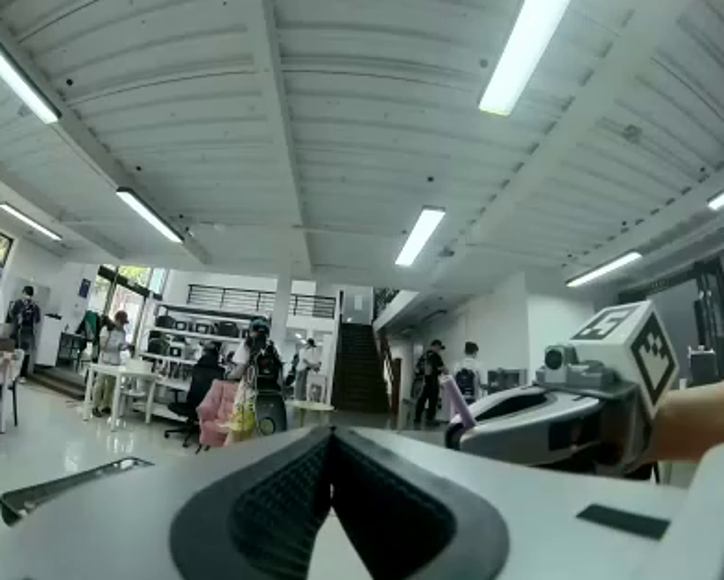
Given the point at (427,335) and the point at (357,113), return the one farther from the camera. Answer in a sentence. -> It would be the point at (427,335).
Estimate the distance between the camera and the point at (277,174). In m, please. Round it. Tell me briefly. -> Maybe 2.5 meters.
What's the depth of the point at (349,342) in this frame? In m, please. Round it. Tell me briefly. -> 5.0 meters from the camera.
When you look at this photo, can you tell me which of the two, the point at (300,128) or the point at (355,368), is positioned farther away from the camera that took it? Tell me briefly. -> the point at (355,368)
